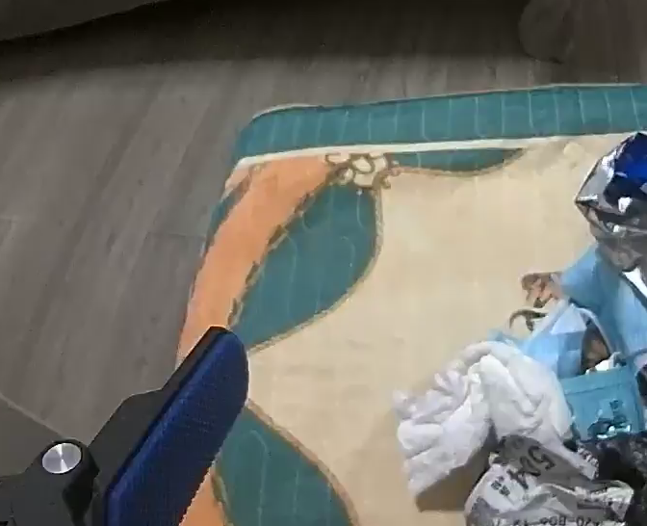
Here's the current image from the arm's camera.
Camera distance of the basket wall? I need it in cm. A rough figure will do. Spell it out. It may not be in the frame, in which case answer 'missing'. missing
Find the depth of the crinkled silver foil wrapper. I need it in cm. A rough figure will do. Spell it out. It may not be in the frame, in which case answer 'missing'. twenty-six centimetres
